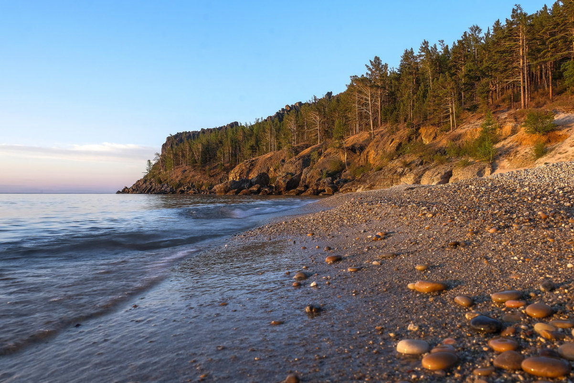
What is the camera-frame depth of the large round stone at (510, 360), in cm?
242.2
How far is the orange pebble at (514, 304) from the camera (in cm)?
347.3
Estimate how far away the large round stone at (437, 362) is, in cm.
253.3
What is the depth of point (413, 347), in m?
2.825
